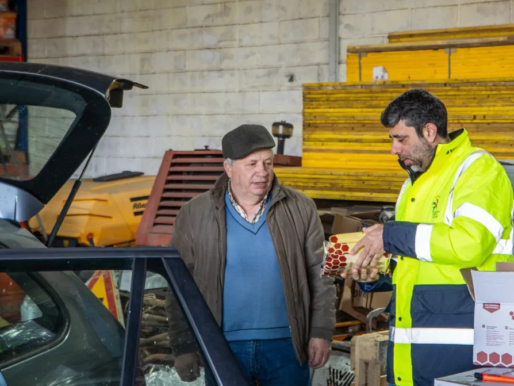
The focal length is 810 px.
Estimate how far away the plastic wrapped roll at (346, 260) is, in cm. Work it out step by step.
Opposite edges: (323, 259), (389, 256)
Real span ≈ 26.3 cm
Apparent span = √((389 - 323)² + (259 - 256)²) = 66 px
Distance = focal length · real span / apparent span = 810 · 26.3 / 66 = 322.8 cm
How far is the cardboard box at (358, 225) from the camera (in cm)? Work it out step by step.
Opposite edges: (332, 223), (379, 223)
Real span ≈ 35.3 cm
Apparent span = 379 - 332 = 47 px
Distance = focal length · real span / apparent span = 810 · 35.3 / 47 = 608.4 cm
